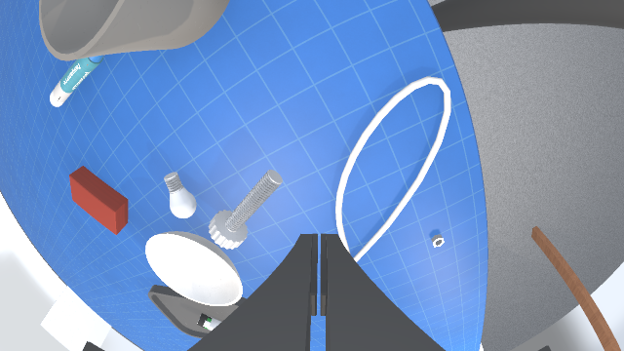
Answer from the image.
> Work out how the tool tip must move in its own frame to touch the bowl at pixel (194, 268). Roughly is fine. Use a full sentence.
Along the gripper's own axes, the bowl is offset from the fingertips by 13cm to the left, 12cm down and 8cm forward.
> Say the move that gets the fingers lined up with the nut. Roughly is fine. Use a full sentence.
Getting the TCP in line with the nut takes 10cm to the right and 8cm down.
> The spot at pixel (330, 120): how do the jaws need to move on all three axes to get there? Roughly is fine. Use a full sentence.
For the tool tip to get to the spot at pixel (330, 120), move it 1cm to the right, 2cm up and 8cm forward.
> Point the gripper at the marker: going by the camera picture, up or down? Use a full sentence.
In the camera picture, the jaws need to travel toward the marker by going up.
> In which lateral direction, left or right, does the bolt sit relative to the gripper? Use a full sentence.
From the hand's current position, the bolt is to the left.
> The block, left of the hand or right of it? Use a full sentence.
To grasp the block, the jaws have to slide left.
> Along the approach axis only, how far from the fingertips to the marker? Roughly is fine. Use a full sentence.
Along the tool axis, the marker sits beyond the tool tip by 7cm.
